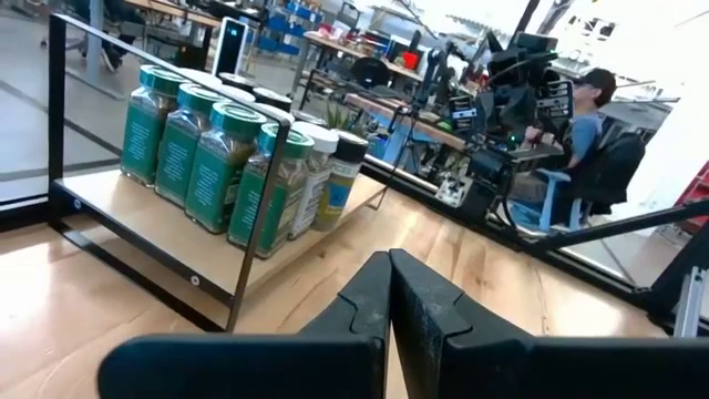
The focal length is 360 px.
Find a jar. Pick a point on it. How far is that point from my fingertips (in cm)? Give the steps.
Where the fingertips would meet: pixel (390, 265), depth ≈ 11.0 cm
Jar: pixel (225, 150), depth ≈ 28.7 cm
Forward = object depth − fingertip depth = 28.7 − 11.0 = 17.7 cm
Right of the fingertips ≈ -11.5 cm
Down from the fingertips ≈ -6.1 cm
Distance = √(forward² + right² + down²) = √(17.7² + (-11.5)² + (-6.1)²) = 22.0 cm
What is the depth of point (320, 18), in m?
3.745
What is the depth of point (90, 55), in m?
3.033
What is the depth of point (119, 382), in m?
0.036
